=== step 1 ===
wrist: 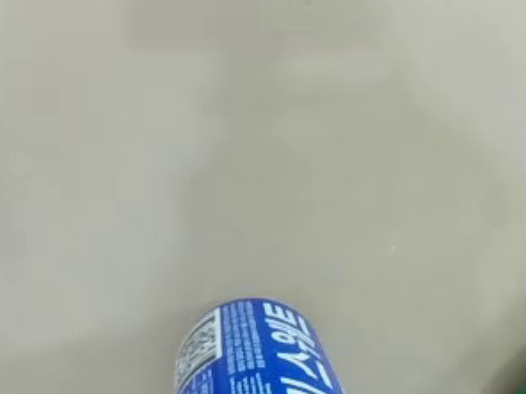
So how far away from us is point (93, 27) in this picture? 0.201 m
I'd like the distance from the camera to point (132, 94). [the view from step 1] 0.205 m
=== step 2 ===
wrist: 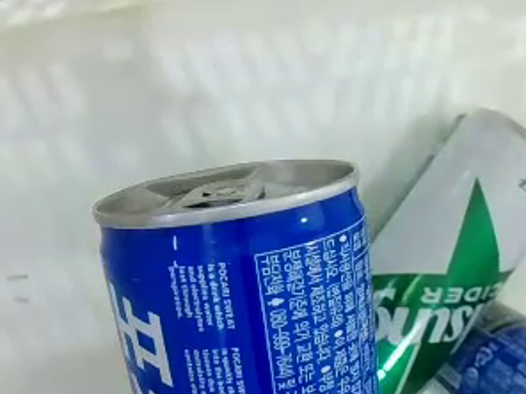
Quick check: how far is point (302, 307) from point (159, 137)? 0.148 m
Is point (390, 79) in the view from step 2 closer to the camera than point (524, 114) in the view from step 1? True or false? False
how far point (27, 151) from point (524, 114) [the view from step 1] 0.173 m
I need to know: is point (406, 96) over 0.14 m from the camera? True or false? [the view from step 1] True
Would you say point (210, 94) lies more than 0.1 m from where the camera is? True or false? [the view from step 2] True
